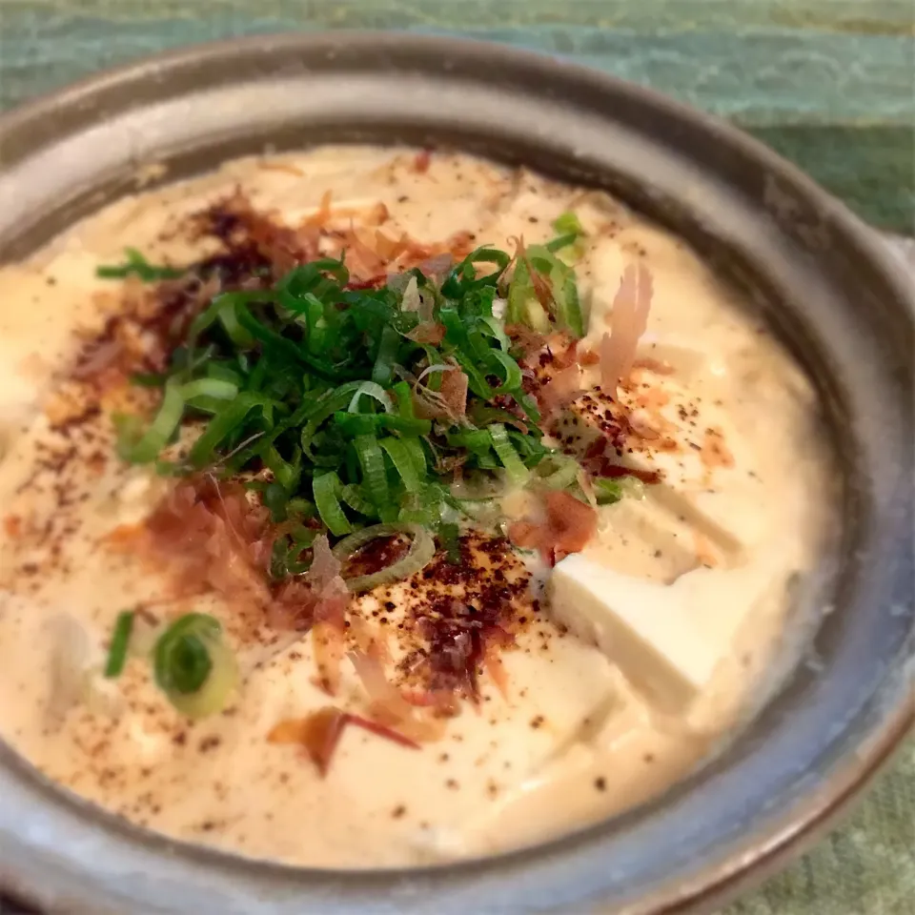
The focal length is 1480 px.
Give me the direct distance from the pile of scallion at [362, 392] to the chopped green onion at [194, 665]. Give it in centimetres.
5.4 cm
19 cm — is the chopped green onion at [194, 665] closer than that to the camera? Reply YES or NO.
NO
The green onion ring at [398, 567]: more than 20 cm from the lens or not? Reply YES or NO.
YES
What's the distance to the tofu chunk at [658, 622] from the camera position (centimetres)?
23.8 cm
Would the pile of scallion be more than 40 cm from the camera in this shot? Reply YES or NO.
NO
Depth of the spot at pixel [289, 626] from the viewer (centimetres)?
24.4 cm
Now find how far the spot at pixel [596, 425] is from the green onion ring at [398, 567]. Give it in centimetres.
4.5 cm
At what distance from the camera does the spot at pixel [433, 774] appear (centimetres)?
22.9 cm
